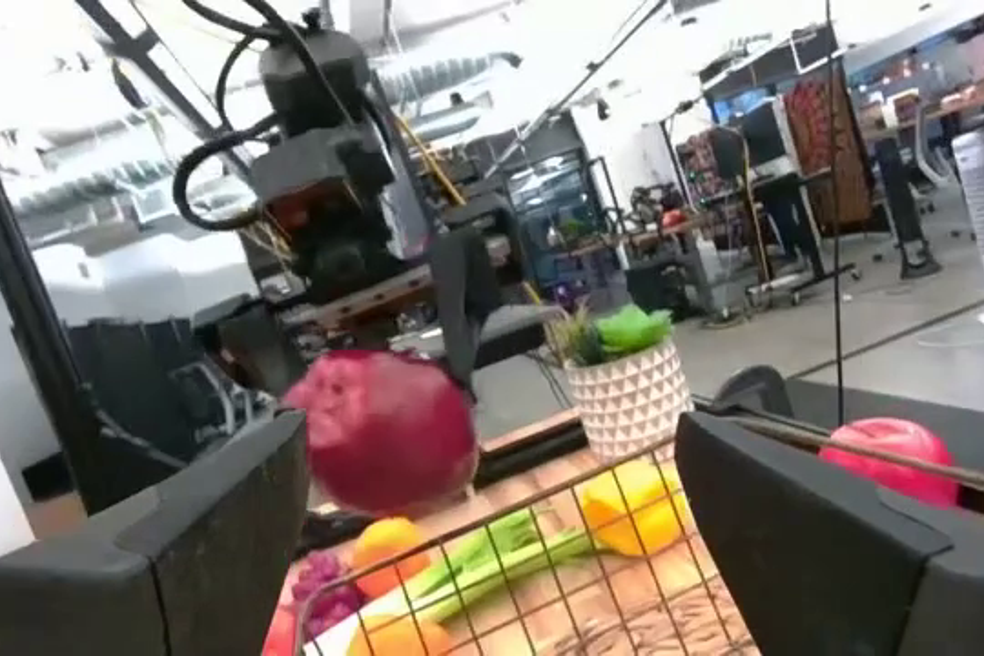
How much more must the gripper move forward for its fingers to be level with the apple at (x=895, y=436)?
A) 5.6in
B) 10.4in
B) 10.4in
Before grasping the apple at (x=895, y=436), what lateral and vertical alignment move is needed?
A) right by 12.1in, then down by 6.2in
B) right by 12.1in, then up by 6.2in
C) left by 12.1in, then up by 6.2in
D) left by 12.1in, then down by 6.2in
A) right by 12.1in, then down by 6.2in
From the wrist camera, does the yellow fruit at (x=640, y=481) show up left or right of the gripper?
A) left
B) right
B) right
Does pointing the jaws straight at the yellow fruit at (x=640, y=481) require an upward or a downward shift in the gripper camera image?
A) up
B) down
B) down
